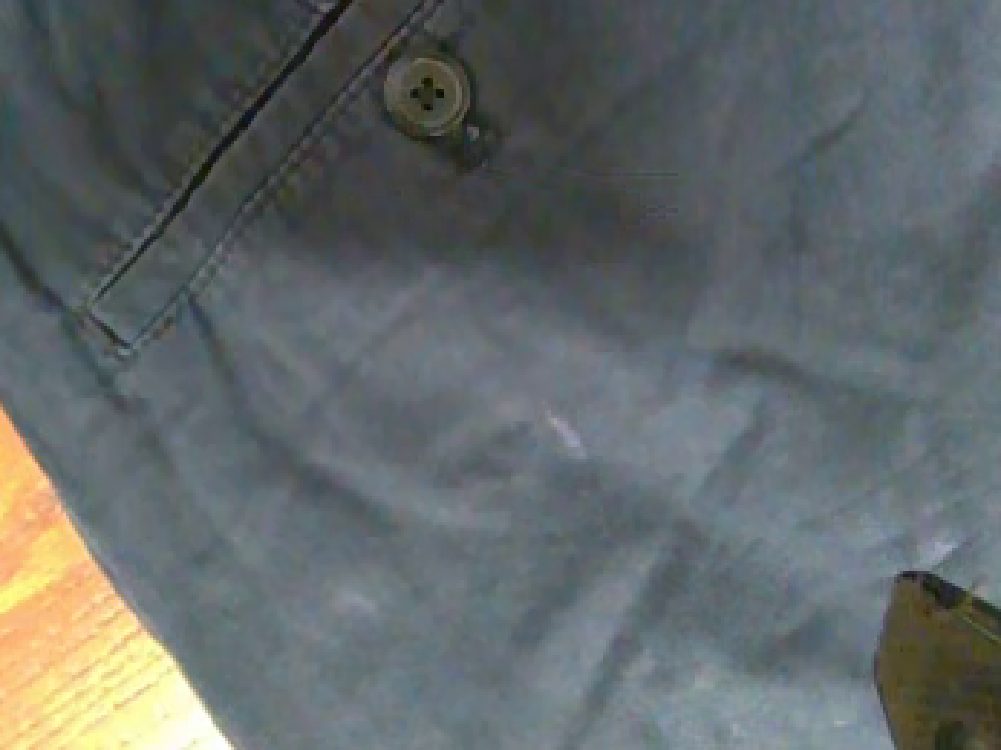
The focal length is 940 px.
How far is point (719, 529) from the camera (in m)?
0.16
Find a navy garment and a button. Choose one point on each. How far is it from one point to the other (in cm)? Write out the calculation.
Navy garment: pixel (517, 416), depth ≈ 16.6 cm
Button: pixel (428, 82), depth ≈ 16.4 cm
Gap across the image ≈ 6.1 cm
Depth gap = 16.6 - 16.4 = 0.2 cm
Straight-line distance = √(gap across the image² + depth gap²) = √(6.1² + 0.2²) = 6.1 cm
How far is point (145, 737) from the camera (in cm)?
19.0
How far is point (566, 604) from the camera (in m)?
0.17
